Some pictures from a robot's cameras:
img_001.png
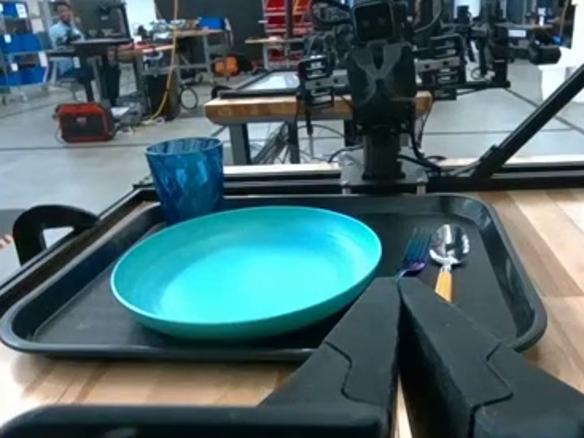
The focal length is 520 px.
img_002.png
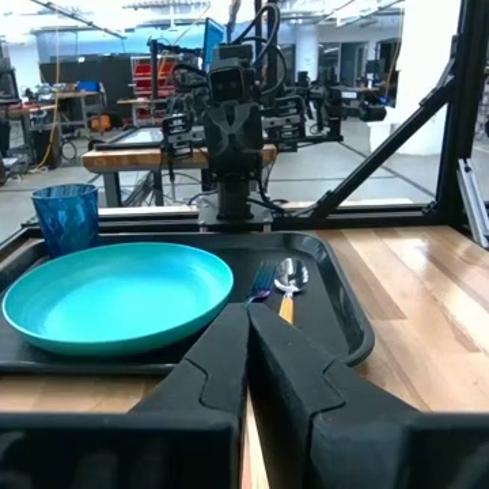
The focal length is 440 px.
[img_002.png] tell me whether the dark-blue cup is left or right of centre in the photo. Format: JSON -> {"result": "left"}
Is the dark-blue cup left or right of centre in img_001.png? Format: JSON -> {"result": "left"}
